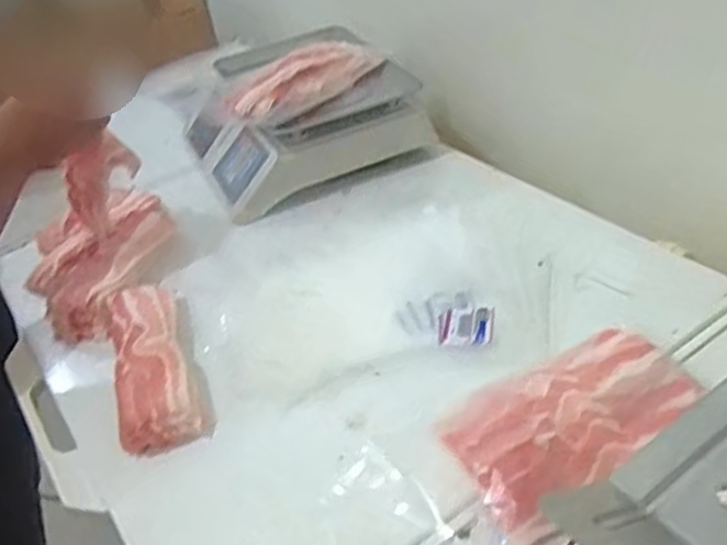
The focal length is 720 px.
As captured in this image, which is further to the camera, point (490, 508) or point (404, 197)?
point (404, 197)

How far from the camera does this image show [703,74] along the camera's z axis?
89.3cm

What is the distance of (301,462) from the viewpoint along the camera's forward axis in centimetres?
65.1

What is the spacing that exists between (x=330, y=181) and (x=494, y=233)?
0.263 metres

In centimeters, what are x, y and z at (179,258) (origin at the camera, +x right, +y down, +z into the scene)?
(-24.2, -1.8, 94.2)

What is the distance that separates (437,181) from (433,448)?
43.6 cm

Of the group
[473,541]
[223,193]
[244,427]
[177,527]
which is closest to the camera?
[473,541]

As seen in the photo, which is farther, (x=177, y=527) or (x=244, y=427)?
(x=244, y=427)

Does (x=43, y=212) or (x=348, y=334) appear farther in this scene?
(x=43, y=212)

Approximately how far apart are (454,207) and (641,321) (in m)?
0.283

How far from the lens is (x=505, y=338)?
744 mm

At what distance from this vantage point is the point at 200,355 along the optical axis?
75.8cm

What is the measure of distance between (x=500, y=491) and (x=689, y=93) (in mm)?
605

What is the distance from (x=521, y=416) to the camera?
0.626 m

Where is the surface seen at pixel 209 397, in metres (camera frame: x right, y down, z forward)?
(-0.153, 0.124, 0.711)

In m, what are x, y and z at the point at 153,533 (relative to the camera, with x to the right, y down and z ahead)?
(-0.182, 0.225, 0.619)

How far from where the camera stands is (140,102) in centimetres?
127.5

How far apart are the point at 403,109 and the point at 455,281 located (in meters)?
0.338

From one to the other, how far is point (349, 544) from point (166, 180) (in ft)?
2.355

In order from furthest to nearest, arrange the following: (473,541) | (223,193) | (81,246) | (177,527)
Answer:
(223,193)
(81,246)
(177,527)
(473,541)

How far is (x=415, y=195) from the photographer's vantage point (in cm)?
95.5

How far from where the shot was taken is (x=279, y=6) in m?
1.994

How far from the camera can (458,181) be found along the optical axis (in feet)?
3.139
